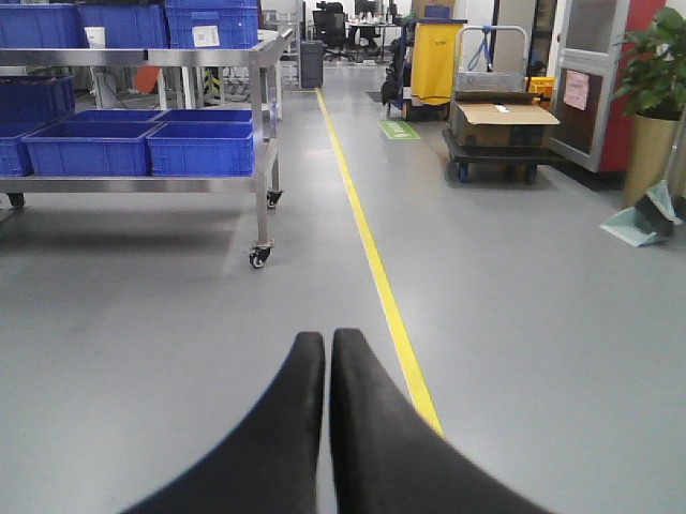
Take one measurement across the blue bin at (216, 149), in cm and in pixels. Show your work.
Physical size ≈ 41.4 cm
Edge pixels: (150, 149), (253, 149)
Size in the image = 253 - 150 = 103 px
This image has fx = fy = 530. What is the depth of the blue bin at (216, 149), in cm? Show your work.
Depth = focal length * physical size / size in the image = 530 * 41.4 / 103 = 213.0 cm
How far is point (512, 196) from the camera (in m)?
3.152
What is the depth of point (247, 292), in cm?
205.7
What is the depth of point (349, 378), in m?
0.094
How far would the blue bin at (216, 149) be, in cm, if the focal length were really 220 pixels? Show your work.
Depth = focal length * physical size / size in the image = 220 * 41.4 / 103 = 88.4 cm
